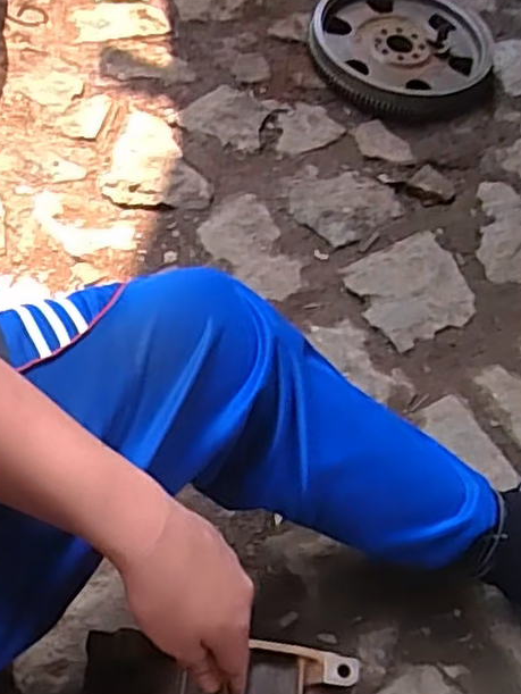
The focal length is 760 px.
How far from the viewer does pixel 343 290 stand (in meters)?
1.098

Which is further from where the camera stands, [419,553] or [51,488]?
[419,553]

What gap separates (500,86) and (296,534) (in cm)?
86.2

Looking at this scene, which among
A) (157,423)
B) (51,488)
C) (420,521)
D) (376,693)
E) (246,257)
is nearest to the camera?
(51,488)

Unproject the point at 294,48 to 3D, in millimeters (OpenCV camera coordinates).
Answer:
(57, -519, 1338)

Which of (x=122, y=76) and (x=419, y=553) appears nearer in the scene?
(x=419, y=553)

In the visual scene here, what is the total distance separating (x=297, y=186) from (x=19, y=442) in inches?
32.20

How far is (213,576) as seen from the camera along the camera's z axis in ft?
1.603

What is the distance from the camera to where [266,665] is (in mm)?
668

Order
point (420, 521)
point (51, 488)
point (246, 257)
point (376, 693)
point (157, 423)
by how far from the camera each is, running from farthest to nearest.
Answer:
point (246, 257) → point (376, 693) → point (420, 521) → point (157, 423) → point (51, 488)

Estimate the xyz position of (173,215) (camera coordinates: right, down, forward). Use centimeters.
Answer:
(-13.1, -19.4, 112.0)

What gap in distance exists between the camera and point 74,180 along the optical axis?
1.116 m

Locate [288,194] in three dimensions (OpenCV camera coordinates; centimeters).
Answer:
(4.1, -23.1, 116.6)

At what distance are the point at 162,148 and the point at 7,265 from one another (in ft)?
1.027

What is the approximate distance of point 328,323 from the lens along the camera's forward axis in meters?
1.069

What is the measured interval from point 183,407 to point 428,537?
298 millimetres

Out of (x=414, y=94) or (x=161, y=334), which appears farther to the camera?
(x=414, y=94)

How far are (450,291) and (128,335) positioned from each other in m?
0.653

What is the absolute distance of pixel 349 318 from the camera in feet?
3.529

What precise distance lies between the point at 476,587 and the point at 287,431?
38.5cm

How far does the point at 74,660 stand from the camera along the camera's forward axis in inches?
30.47

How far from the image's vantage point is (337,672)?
0.658 m

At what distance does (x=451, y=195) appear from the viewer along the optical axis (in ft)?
3.995
